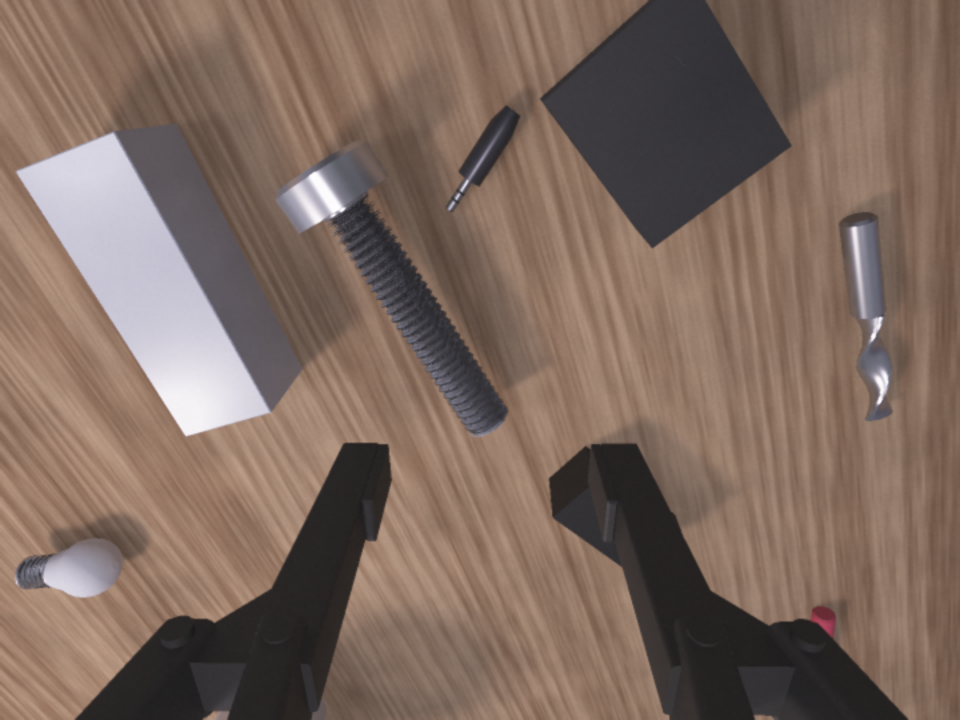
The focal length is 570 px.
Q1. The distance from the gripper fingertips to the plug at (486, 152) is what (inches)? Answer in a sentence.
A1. The distance from the fingertips to the plug at (486, 152) is 4.7 inches.

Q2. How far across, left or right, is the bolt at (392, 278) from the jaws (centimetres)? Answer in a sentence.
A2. In the left-right direction, the bolt at (392, 278) is displaced from the claw by 3.5 centimetres to the left.

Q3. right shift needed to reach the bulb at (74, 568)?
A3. No.

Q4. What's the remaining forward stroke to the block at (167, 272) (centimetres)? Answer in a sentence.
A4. Measured along the approach axis, the fingertips are short of the block at (167, 272) by 7.8 centimetres.

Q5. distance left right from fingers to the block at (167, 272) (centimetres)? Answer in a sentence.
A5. Centering the tool tip on the block at (167, 272) calls for a sideways translation of 11.2 centimetres to the left.

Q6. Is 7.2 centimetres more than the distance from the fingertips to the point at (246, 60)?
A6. No.

